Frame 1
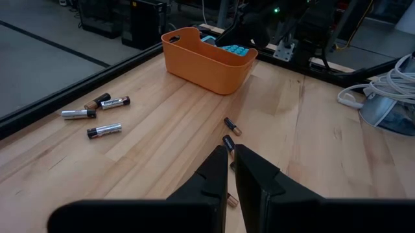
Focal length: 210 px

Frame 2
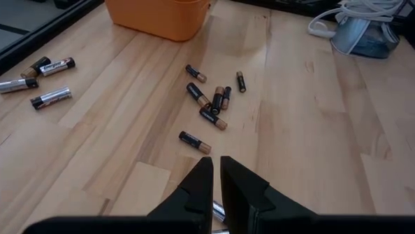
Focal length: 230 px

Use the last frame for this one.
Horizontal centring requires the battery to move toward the right.
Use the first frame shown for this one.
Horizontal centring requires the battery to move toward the right.
